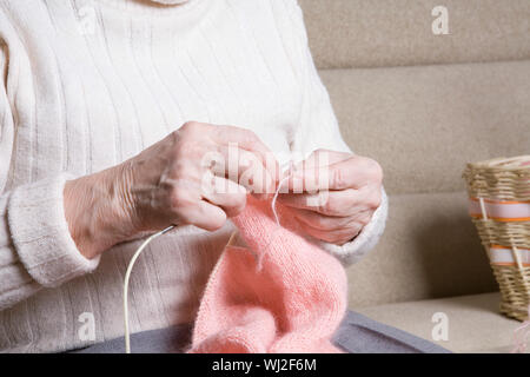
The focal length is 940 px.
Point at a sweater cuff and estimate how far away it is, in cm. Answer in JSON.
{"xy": [45, 232], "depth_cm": 79.1}
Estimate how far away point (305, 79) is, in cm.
106.7
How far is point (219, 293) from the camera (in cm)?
86.8
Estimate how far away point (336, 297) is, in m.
0.833
